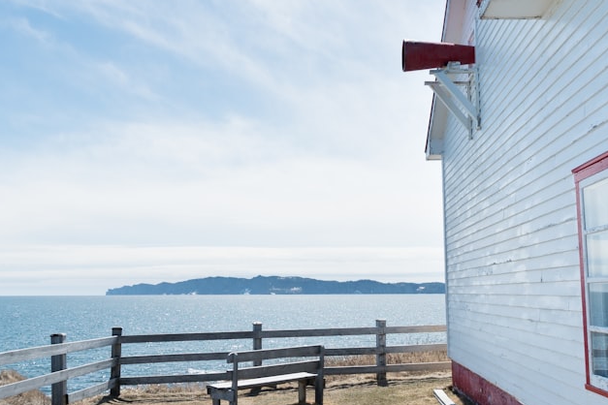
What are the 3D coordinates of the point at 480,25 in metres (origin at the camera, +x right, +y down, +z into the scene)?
(2.44, -2.45, 9.78)

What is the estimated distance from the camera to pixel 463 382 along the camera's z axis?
442 inches

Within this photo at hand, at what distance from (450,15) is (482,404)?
6.00 meters

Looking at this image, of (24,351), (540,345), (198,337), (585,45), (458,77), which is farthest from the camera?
(198,337)

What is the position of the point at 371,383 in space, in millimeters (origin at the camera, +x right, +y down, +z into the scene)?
(1284, 3428, 13340)

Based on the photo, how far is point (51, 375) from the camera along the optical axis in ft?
30.2

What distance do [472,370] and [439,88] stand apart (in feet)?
13.7

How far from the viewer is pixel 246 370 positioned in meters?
9.96

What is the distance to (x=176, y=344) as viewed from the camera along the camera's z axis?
168ft

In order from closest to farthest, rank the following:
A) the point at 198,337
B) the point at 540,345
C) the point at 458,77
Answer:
1. the point at 540,345
2. the point at 458,77
3. the point at 198,337

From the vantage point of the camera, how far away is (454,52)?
9.78 metres

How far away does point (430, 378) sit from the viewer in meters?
13.7

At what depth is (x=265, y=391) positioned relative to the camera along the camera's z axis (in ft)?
39.8

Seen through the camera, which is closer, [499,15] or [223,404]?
[499,15]

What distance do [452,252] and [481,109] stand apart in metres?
3.44

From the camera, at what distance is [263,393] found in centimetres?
1203

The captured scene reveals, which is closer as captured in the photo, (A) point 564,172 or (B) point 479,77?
(A) point 564,172

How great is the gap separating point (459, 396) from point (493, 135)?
4518 millimetres

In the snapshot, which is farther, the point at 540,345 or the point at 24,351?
the point at 24,351

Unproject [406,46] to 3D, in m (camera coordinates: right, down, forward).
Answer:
(1.38, -2.11, 9.50)

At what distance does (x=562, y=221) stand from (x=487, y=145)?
299cm

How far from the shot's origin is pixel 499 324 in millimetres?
8833

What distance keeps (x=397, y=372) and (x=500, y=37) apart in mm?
8141
